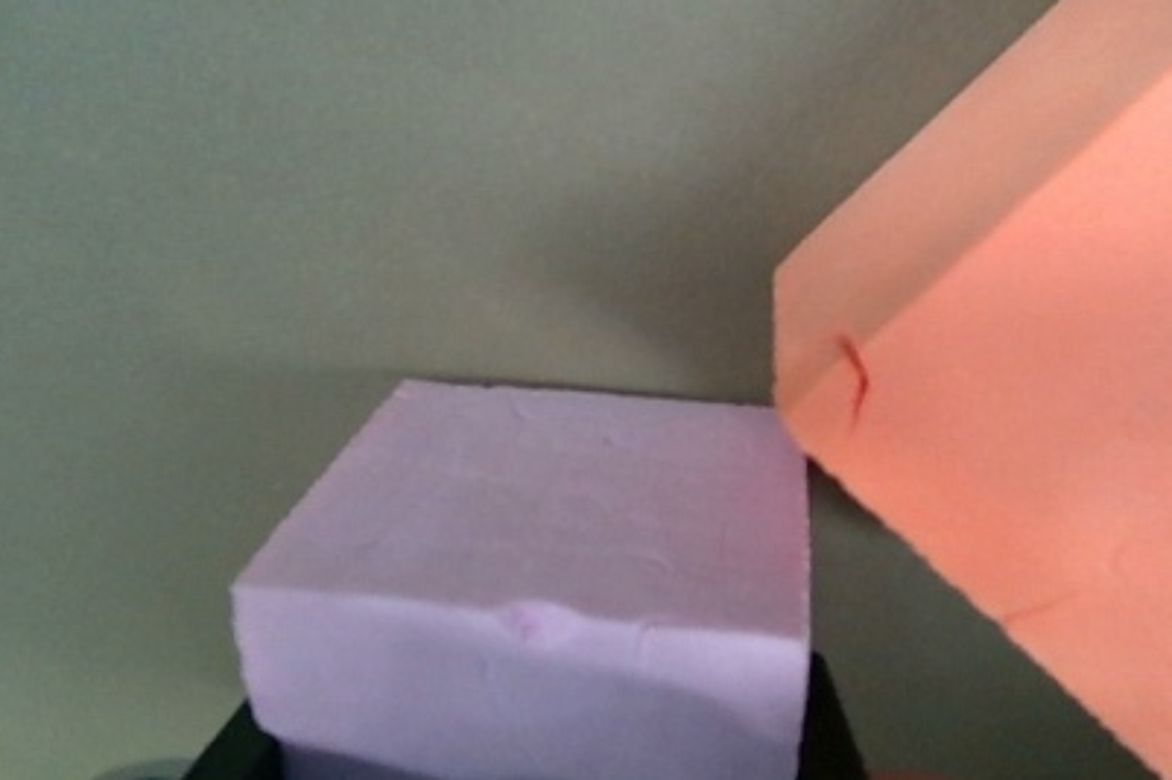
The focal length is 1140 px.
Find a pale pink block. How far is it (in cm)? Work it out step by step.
Location: (527, 617)
Edges: (249, 690), (802, 690)
Size in the image = 802 - 249 = 553 px
Actual size ≈ 6.1 cm
Distance from the camera = focal length * actual size / size in the image = 1140 * 6.1 / 553 = 12.6 cm
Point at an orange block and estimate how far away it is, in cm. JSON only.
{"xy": [1170, 340], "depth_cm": 10.2}
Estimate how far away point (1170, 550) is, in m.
0.109
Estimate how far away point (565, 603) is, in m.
0.119
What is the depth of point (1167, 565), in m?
0.109
